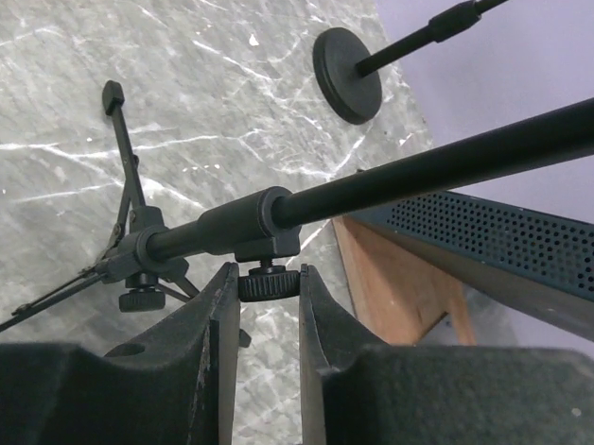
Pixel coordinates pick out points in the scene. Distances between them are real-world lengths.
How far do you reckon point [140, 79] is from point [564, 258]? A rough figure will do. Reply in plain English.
The direct distance between point [140, 79] and point [564, 258] works out to 295 millimeters.
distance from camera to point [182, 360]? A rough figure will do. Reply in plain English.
The distance from the camera to point [182, 360] comes out to 66 millimeters.
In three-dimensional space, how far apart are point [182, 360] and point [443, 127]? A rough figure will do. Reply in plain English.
The actual distance between point [182, 360] and point [443, 127] is close to 605 millimeters.
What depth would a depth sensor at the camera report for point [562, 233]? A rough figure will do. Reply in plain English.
The camera is separated from point [562, 233] by 250 millimeters.
